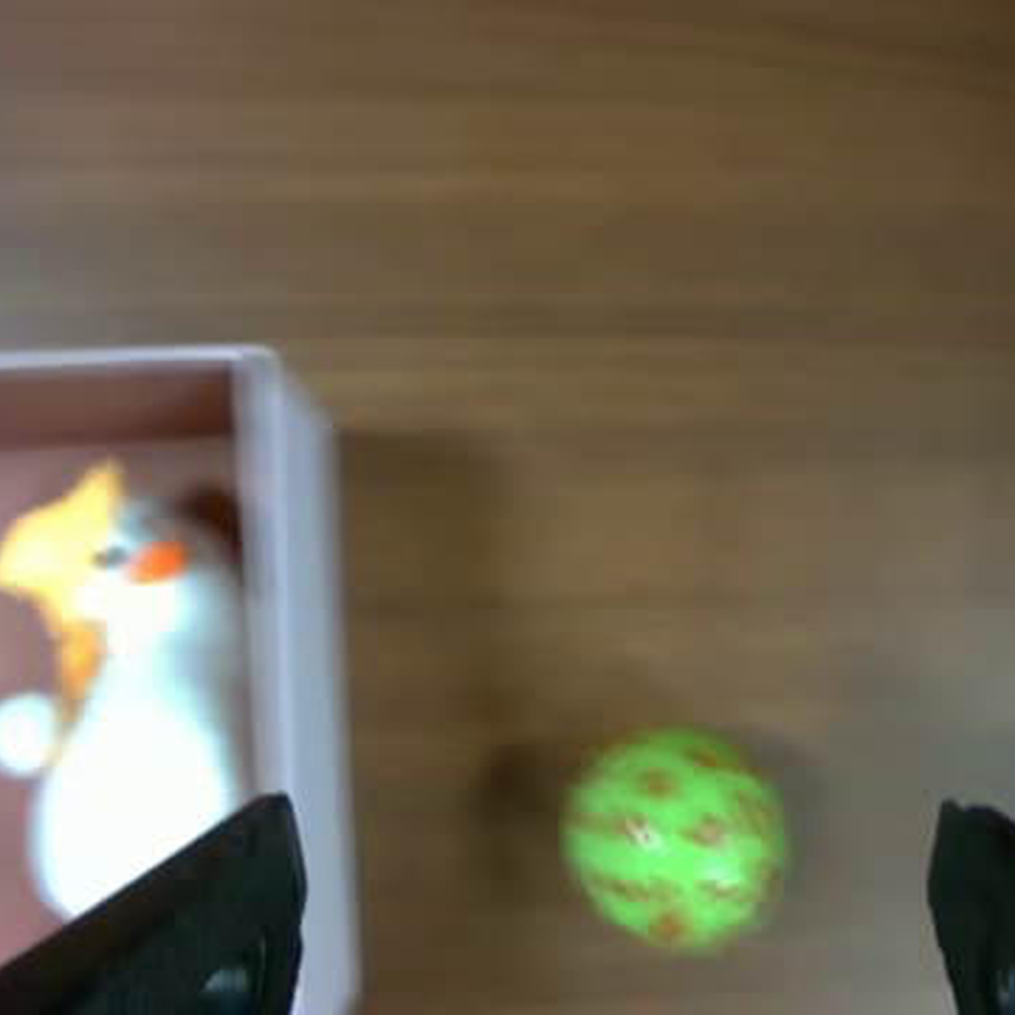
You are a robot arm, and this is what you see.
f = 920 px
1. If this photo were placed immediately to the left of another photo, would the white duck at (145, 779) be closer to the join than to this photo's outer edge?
no
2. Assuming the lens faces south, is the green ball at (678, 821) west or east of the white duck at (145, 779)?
west
